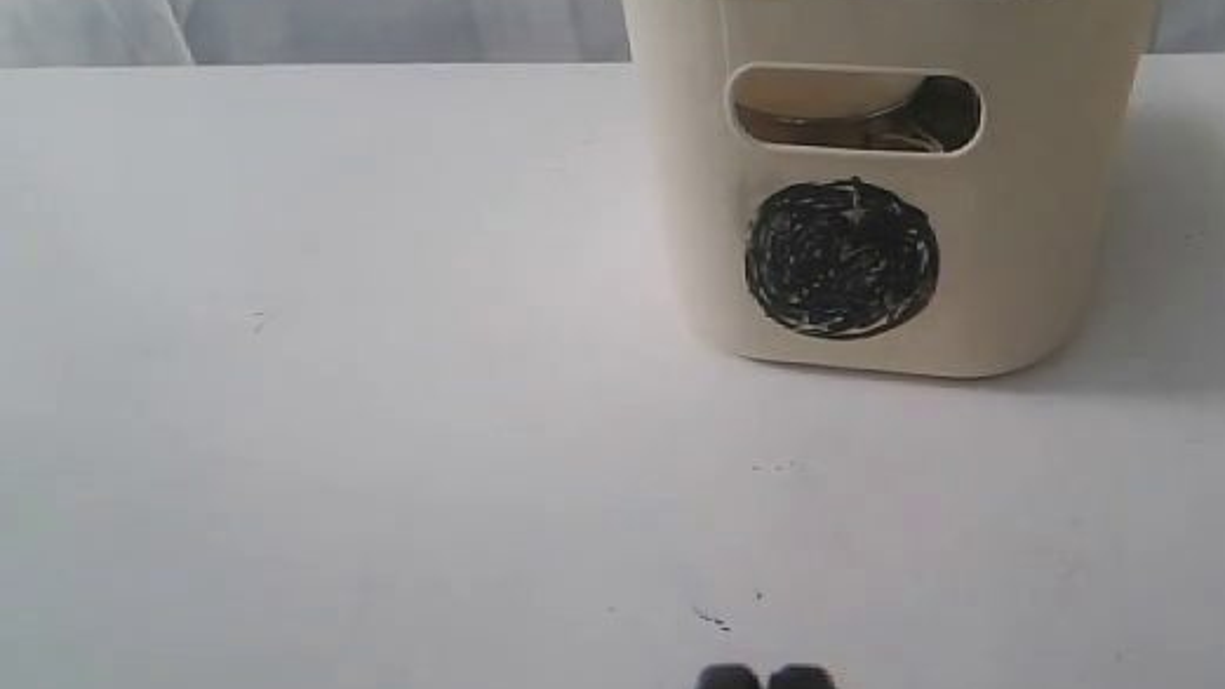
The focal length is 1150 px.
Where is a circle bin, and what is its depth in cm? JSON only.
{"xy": [932, 264], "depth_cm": 38.5}
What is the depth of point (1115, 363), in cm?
42.9
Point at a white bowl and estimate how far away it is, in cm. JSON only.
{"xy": [812, 95], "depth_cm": 37.8}
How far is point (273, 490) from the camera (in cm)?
39.0
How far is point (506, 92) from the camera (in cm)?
66.4
